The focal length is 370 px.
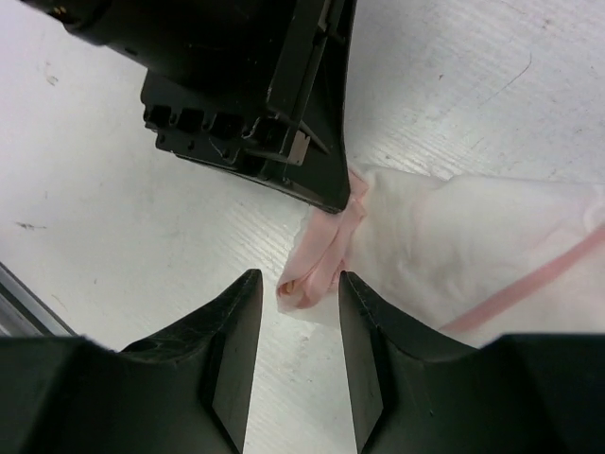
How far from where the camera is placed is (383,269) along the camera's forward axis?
0.674 ft

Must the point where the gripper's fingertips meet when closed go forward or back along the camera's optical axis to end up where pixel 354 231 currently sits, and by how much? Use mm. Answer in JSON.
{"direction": "forward", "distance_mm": 60}

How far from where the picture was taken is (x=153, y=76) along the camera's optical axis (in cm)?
14.1

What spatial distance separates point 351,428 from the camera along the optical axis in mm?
212

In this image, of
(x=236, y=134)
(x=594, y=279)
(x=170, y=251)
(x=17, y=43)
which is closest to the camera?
(x=236, y=134)

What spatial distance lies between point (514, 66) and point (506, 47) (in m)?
0.011

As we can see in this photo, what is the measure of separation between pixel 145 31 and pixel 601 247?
8.36 inches

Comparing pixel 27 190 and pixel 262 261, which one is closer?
pixel 262 261

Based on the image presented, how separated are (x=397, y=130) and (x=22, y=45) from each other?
273 millimetres

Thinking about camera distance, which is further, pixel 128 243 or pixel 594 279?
pixel 128 243

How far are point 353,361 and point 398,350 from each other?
41 mm

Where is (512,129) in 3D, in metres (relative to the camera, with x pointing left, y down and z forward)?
(-0.108, -0.049, 0.187)

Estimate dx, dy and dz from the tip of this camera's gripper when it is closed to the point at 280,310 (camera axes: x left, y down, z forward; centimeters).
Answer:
(0.9, 3.2, 7.2)

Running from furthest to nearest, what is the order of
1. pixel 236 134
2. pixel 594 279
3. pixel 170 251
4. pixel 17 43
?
pixel 17 43 → pixel 170 251 → pixel 594 279 → pixel 236 134

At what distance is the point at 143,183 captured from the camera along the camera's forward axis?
0.798 ft

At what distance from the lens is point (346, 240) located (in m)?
0.209

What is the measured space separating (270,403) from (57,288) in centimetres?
17.3

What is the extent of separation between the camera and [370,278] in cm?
20.8

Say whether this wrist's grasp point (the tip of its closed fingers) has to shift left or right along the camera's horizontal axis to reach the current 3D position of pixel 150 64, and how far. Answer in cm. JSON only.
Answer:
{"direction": "left", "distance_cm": 4.2}

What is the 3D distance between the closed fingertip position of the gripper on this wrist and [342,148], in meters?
0.066

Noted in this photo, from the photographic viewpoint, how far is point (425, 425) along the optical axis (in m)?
0.055

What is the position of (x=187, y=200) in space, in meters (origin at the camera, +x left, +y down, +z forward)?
(0.071, -0.016, 0.235)

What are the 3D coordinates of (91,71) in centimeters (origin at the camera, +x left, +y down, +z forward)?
(14.3, -10.5, 25.1)

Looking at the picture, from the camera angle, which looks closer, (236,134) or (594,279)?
(236,134)

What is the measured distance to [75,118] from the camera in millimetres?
256

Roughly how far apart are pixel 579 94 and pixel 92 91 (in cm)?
28.8

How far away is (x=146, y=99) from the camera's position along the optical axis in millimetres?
143
